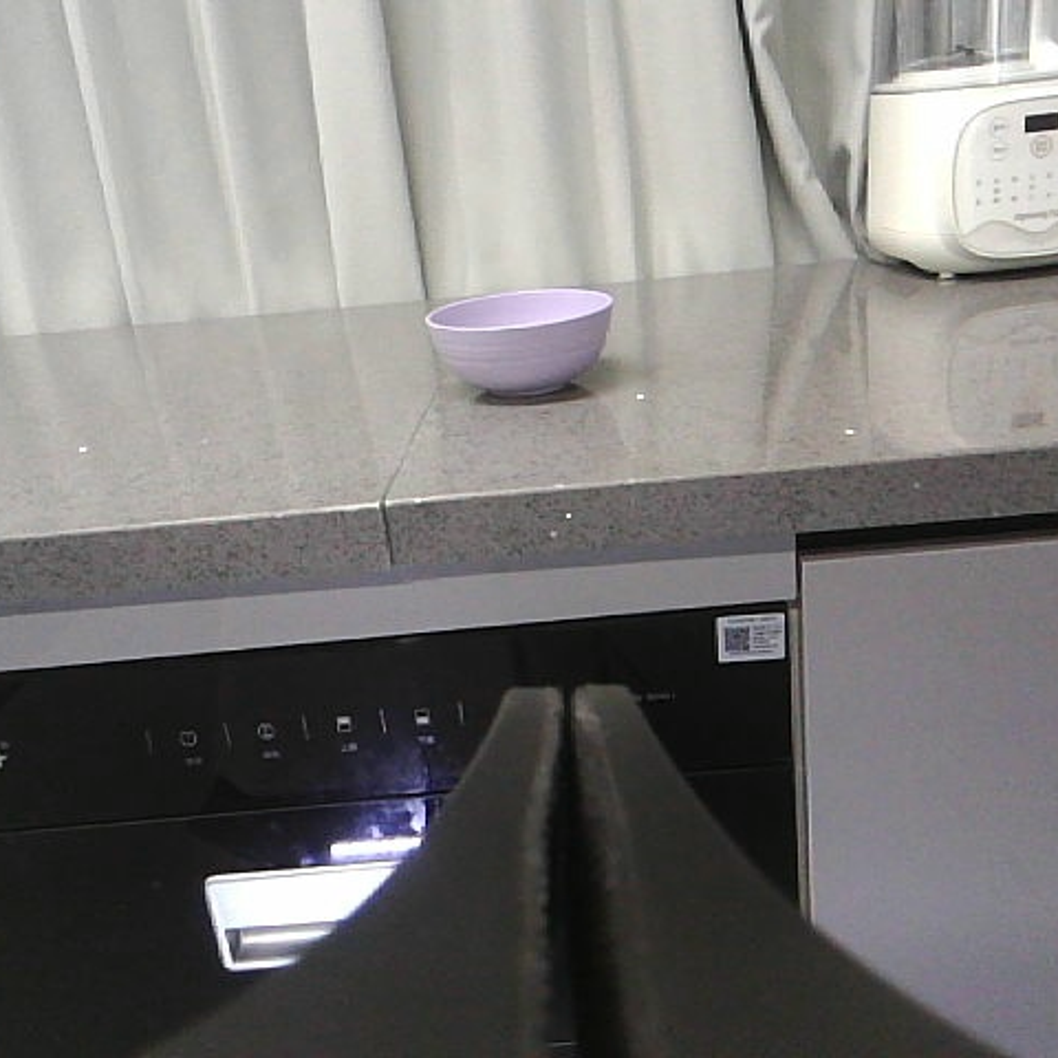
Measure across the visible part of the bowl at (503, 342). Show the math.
Physical size ~ 11.6 cm
Edge pixels: (433, 342), (602, 342)
Size in the image = 602 - 433 = 169 px
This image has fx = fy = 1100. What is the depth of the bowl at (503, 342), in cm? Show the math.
Depth = focal length * physical size / size in the image = 1100 * 11.6 / 169 = 75.5 cm
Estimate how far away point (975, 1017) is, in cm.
73.4
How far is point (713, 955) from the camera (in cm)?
7.0
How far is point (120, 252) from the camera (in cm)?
118.0
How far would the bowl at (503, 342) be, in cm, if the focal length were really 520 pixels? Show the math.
Depth = focal length * physical size / size in the image = 520 * 11.6 / 169 = 35.7 cm
